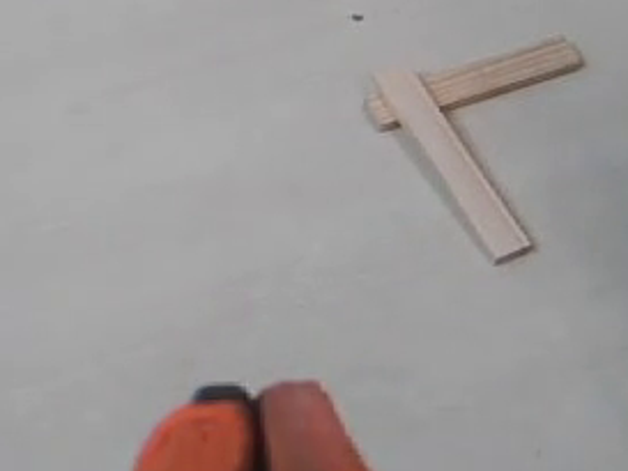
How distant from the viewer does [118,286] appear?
0.473m

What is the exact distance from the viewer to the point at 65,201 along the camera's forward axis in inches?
19.56

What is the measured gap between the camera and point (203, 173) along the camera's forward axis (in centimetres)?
51.0

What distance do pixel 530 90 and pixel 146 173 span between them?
191 millimetres

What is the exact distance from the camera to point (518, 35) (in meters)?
0.576

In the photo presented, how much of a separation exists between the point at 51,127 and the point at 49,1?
86 millimetres

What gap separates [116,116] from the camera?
20.73 inches

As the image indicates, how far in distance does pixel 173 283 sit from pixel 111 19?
162mm

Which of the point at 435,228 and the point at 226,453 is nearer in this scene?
the point at 226,453

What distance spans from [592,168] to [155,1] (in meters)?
0.232

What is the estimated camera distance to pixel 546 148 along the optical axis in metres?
0.533

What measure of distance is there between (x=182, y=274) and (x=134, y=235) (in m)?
0.029

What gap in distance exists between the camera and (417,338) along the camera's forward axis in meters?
0.470

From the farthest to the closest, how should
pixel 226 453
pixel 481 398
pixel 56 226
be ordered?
pixel 56 226
pixel 481 398
pixel 226 453

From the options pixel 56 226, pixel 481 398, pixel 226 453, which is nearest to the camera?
pixel 226 453

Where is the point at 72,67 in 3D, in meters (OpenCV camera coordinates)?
(-0.118, -0.082, 0.543)

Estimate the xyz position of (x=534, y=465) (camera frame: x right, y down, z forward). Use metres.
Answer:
(0.083, 0.086, 0.442)

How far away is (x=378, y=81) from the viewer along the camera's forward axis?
540 mm

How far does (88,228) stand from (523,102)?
216mm

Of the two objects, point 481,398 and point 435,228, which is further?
point 435,228

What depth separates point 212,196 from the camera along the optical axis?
0.503 metres

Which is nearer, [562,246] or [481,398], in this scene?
[481,398]

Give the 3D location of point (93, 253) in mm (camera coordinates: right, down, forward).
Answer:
(-94, 8, 481)
